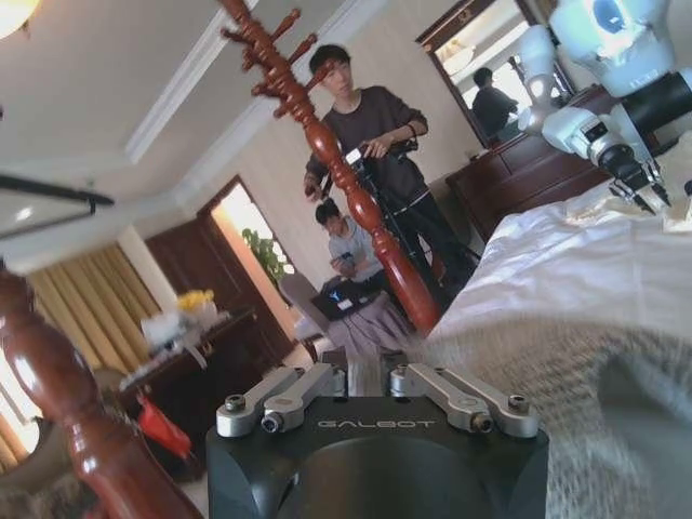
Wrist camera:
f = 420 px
- need distance pixel [623, 53] to pixel [205, 220]
Use m.
- about 4.69m
- How far is pixel [183, 63] from where the picture was taken? Use m.
- about 3.15m
- Between pixel [252, 302] and pixel [183, 63], how far is it? Use m.
- about 2.87m
- Pixel [265, 111] is how far from pixel [140, 150]? Use m.
- about 1.24m
